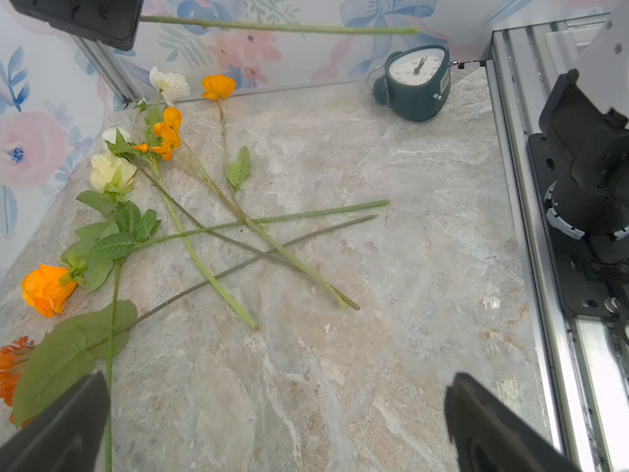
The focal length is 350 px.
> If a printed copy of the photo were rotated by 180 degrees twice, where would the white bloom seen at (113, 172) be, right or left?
left
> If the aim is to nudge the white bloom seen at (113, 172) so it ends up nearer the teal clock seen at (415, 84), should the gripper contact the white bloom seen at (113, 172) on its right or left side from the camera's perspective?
left
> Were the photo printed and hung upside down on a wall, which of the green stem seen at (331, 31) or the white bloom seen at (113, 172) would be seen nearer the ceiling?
the white bloom
